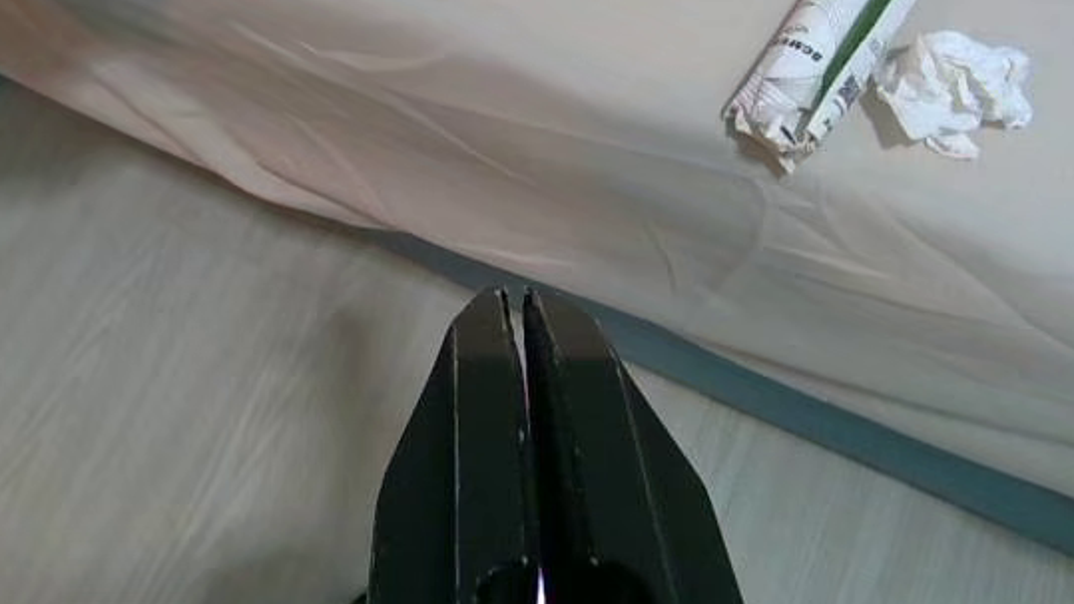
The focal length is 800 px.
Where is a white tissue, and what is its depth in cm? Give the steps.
Pixel: (951, 86)
Endpoints: (905, 129), (1015, 50)
Size in pixels = √((1015 − 905)² + (129 − 50)²) = 135 px
Actual size ≈ 4.7 cm
Distance = focal length × actual size ÷ size in pixels = 800 × 4.7 ÷ 135 = 27.9 cm
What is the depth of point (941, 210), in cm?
27.0
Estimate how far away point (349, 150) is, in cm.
43.0
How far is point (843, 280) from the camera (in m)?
0.313
